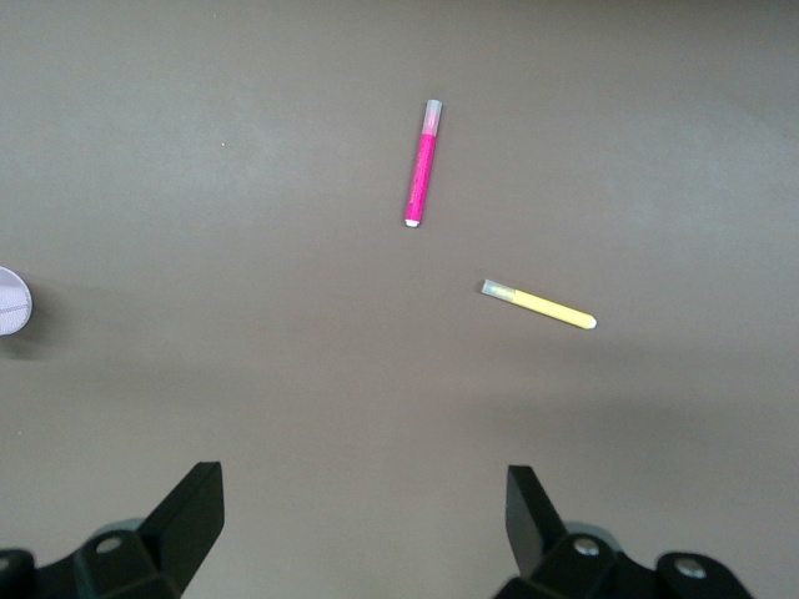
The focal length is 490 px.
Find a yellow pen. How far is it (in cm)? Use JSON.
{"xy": [567, 315], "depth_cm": 54.0}
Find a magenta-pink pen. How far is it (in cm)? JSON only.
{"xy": [426, 152], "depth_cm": 51.7}
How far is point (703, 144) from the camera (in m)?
0.515
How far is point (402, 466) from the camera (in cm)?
58.1
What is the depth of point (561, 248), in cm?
53.7
